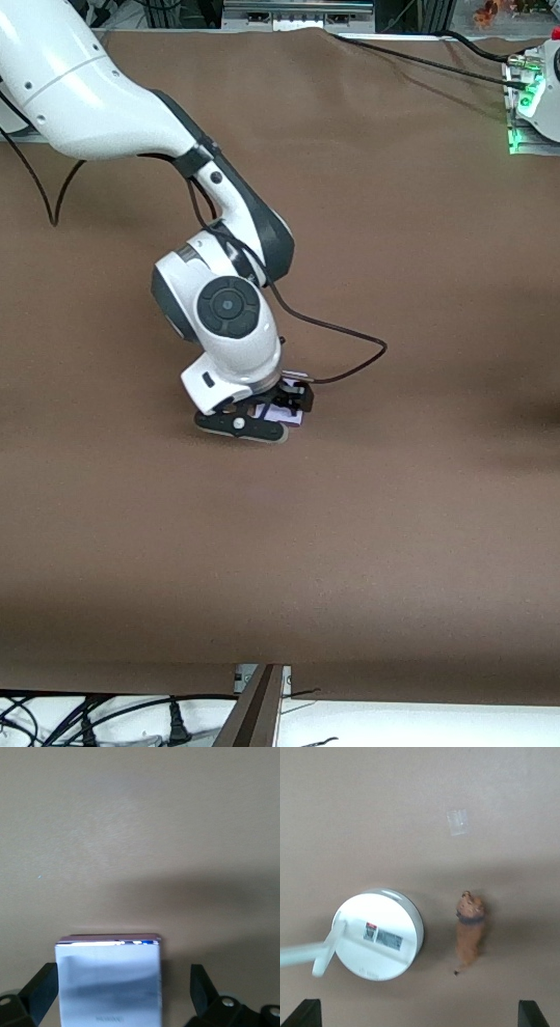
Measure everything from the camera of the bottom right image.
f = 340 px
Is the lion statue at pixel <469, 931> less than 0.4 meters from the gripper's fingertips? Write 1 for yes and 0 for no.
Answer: 1
